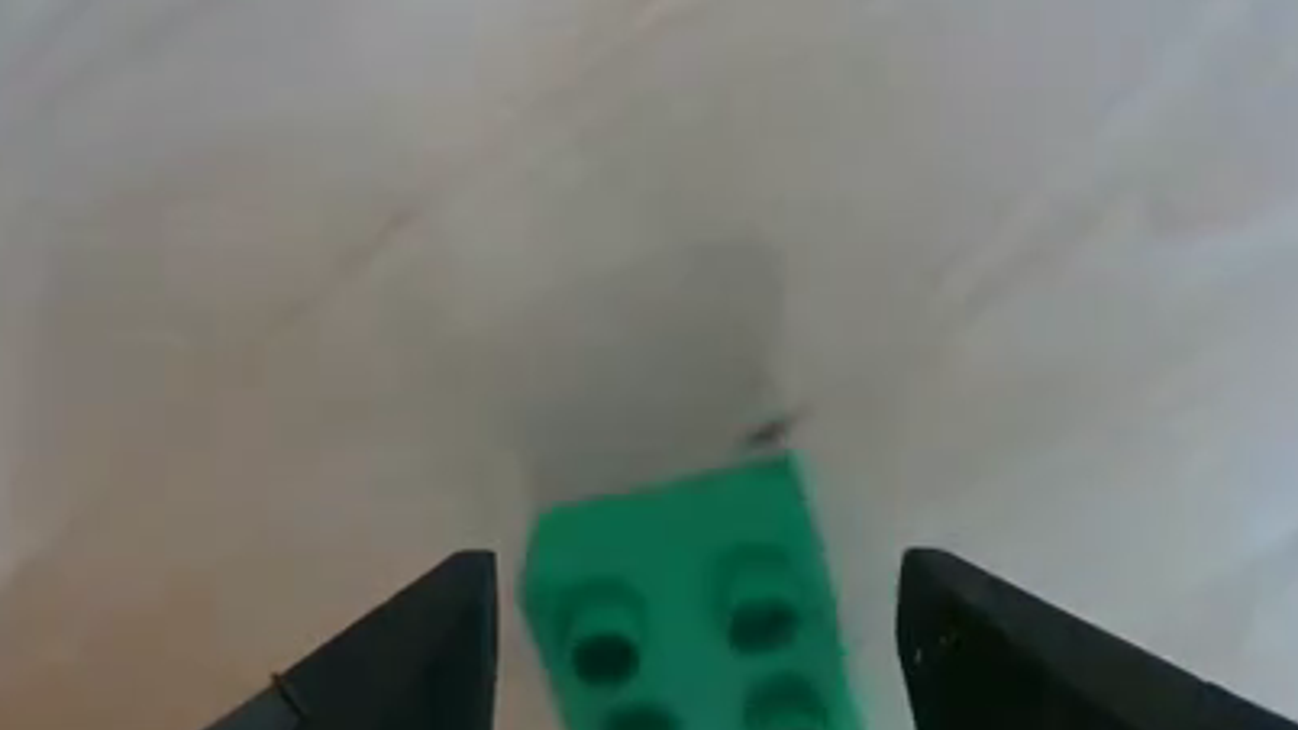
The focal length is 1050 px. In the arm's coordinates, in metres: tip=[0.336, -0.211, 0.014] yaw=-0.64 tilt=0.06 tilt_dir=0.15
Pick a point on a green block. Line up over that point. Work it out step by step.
Green block: at (715, 702)
Where the gripper would land: (643, 450)
Offset right in the image ≈ 0.007 m
Offset up in the image ≈ -0.024 m
Image right, in the arm's axes = (cos(yaw), sin(yaw)) = (cos(-0.64), sin(-0.64)) = (0.802, -0.597)
Image up, in the arm's axes = (-sin(yaw), cos(yaw)) = (0.597, 0.802)
Move = offset right * image right + offset up * image up = 0.007 * (0.802, -0.597) + (-0.024) * (0.597, 0.802) = (-0.009, -0.023) m
Target = tip + move = (0.336, -0.211) + (-0.009, -0.023) = (0.327, -0.234) m
Length of the move = sqrt((-0.009)^2 + (-0.023)^2) = 0.025 m
Lined up already (within 0.02 m)? 0.025 >= 0.02, so no
